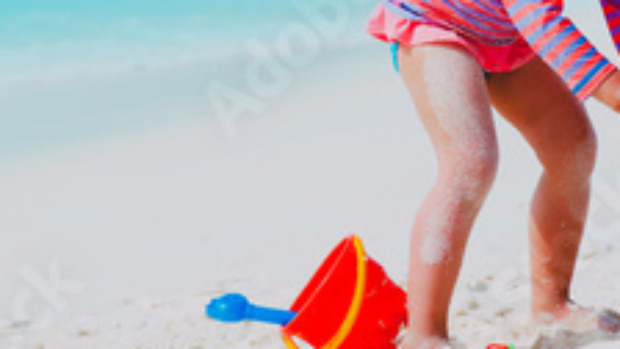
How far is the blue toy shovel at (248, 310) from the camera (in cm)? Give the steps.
Opposite edges: (204, 308), (295, 312)
True size ≈ 18.7 cm
Size in the image = √((295 - 204)² + (312 - 308)²) = 91 px
Focal length ≈ 1410 px
Distance from the camera = focal length × true size / size in the image = 1410 × 18.7 / 91 = 289.7 cm
